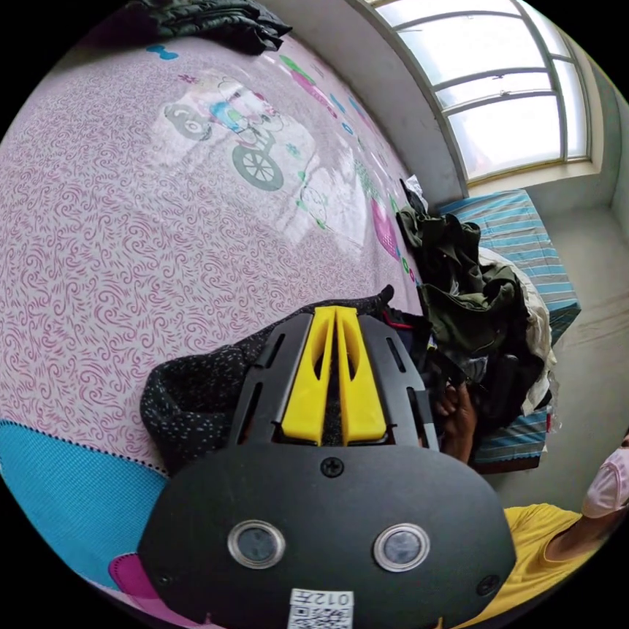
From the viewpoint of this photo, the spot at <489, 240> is forty-one inches away.
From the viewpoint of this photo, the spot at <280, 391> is three inches away.
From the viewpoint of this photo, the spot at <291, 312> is six inches away.
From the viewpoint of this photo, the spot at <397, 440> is two inches away.
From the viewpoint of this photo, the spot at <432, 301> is eighteen inches away.
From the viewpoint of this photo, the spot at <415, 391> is three inches away.
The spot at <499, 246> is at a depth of thirty-nine inches.
